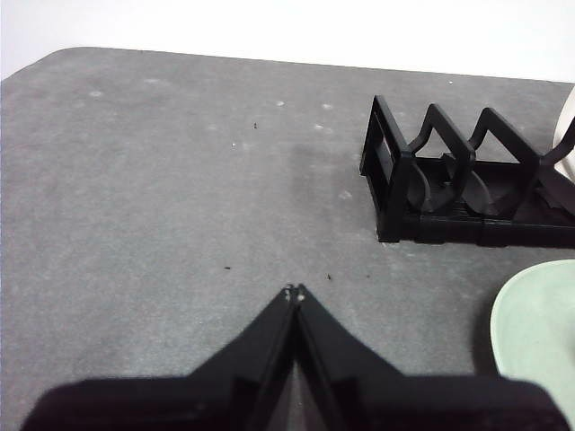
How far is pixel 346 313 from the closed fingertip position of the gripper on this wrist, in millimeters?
153

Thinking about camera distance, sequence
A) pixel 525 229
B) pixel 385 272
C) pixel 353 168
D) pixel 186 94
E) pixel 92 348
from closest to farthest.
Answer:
pixel 92 348, pixel 385 272, pixel 525 229, pixel 353 168, pixel 186 94

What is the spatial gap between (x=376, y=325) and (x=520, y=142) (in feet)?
0.623

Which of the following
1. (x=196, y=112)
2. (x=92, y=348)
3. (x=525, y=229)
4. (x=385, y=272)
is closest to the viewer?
(x=92, y=348)

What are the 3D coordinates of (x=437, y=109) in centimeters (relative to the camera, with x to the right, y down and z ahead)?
(13.0, -9.7, 37.0)

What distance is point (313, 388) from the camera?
9.1 centimetres

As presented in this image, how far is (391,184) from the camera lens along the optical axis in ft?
1.032

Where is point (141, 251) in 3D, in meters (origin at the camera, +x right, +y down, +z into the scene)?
(-0.112, 0.026, 0.301)

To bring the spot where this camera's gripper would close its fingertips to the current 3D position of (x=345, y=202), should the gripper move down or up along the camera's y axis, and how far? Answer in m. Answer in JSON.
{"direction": "up", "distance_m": 0.042}

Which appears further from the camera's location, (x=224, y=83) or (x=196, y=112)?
(x=224, y=83)

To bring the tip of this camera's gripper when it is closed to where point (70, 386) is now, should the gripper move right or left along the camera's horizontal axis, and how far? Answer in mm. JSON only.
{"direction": "left", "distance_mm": 32}

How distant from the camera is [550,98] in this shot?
652 millimetres

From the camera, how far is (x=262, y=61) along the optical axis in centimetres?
70.7

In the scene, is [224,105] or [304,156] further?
[224,105]

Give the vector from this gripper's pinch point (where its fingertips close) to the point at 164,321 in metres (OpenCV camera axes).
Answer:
(-0.081, 0.036, 0.130)

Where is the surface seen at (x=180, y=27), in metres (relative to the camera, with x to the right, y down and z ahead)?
(-0.190, -0.315, 0.684)

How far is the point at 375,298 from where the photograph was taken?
0.281 m

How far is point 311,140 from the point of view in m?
0.470

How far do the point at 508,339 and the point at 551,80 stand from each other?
675mm

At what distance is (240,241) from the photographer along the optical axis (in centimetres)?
31.8

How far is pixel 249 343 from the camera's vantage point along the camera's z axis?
9.1 cm

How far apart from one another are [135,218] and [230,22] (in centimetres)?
47.4

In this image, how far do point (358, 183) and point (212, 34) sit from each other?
1.461ft

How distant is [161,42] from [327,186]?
0.481 meters

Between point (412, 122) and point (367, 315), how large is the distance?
344 mm

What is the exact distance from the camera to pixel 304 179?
1.313 feet

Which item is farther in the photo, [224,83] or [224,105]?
[224,83]
